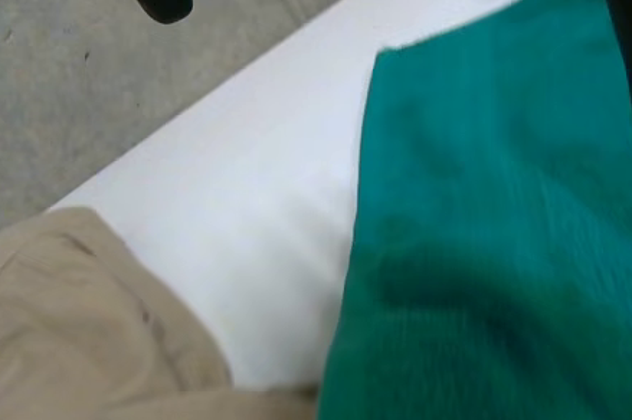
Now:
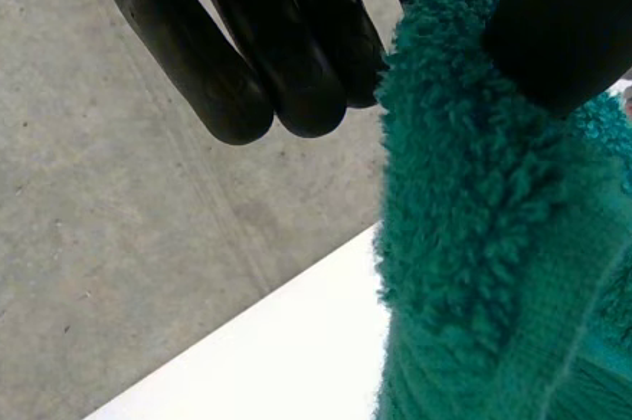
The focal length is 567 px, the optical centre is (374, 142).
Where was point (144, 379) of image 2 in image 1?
[182, 113]
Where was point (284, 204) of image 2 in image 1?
out of view
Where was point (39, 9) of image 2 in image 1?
out of view
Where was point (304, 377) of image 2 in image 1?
[370, 73]
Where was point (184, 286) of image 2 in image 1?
[212, 11]
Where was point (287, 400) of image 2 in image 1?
[355, 93]
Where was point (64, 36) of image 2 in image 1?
out of view
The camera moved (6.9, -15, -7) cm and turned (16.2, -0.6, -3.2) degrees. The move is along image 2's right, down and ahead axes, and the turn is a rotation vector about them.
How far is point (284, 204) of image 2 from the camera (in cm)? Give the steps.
Same point in image 1: out of view, so can't triangulate
Estimated depth ≈ 73.4 cm
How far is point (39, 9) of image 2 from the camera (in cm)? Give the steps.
Same point in image 1: out of view, so can't triangulate
Estimated depth ≈ 58.3 cm
